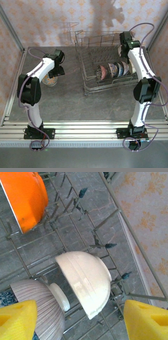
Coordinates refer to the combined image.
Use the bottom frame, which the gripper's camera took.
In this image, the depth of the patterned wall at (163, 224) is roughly 13.8 inches.
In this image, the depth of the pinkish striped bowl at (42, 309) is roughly 6.4 inches.
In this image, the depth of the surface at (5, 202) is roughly 11.7 inches.
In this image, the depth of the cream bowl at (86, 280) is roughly 7.2 inches.
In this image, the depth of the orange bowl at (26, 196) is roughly 7.0 inches.
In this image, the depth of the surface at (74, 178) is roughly 14.6 inches.
